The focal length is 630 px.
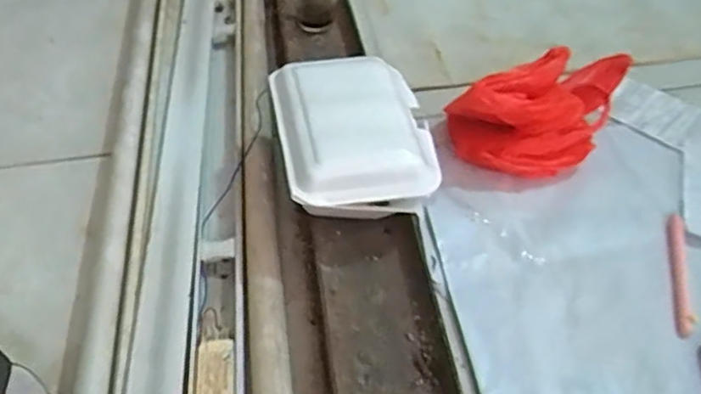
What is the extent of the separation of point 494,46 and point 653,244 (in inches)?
12.66

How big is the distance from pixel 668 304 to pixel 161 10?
2.308ft

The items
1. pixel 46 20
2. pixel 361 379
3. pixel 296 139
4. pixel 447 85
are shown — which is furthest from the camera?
pixel 46 20

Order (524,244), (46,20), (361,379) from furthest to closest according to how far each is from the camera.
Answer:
1. (46,20)
2. (524,244)
3. (361,379)

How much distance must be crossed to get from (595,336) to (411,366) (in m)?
0.169

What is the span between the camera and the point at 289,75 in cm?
60.4

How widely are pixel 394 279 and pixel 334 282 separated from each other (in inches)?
2.10

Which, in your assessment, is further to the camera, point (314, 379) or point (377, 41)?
point (377, 41)

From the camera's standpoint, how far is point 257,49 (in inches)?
31.95

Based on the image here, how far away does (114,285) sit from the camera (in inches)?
21.82

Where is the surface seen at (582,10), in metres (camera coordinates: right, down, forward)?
(0.320, -0.257, 0.871)

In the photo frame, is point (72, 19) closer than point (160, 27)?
No

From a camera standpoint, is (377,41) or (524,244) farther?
(377,41)

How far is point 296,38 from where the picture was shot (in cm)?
81.5

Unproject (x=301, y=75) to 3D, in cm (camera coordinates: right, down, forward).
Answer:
(-4.6, -11.6, 60.2)

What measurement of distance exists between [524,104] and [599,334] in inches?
8.71

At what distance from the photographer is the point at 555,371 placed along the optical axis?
0.517 m

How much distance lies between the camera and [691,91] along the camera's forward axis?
760mm

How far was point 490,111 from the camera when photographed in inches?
24.13

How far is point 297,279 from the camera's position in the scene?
0.598 meters

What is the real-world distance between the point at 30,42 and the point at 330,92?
1.780ft

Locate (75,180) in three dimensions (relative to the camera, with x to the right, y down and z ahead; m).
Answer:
(-0.307, -0.018, 0.706)

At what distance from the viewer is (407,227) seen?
58.7cm
